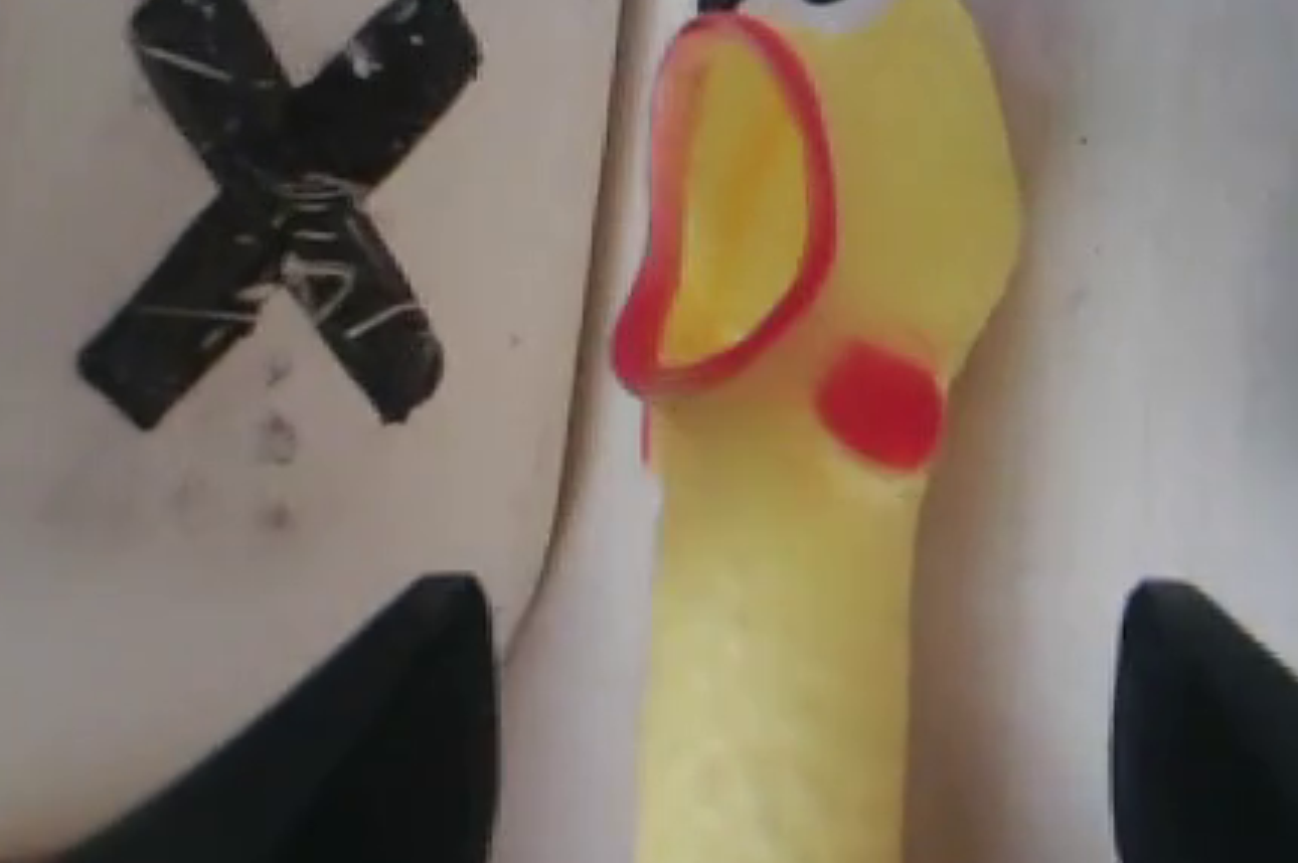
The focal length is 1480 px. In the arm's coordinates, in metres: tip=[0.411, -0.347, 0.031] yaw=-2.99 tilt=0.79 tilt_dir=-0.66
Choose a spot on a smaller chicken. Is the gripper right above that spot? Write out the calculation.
Smaller chicken: pixel (834, 188)
Going straight down, the gripper lands at: (1075, 649)
Offset right in the picture ≈ -0.004 m
Offset up in the picture ≈ 0.043 m
Picture right, in the arm's axes = (cos(yaw), sin(yaw)) = (cos(-2.99), sin(-2.99)) = (-0.989, -0.151)
Picture up, in the arm's axes = (-sin(yaw), cos(yaw)) = (0.151, -0.989)
Move = offset right × picture right + offset up × picture up = -0.004 × (-0.989, -0.151) + 0.043 × (0.151, -0.989) = (0.010, -0.042) m
Target = tip + move = (0.411, -0.347) + (0.010, -0.042) = (0.421, -0.389) m
Length of the move = √(0.010² + (-0.042)²) = 0.043 m
Lined up (within 0.02 m)? 0.043 ≥ 0.02, so no
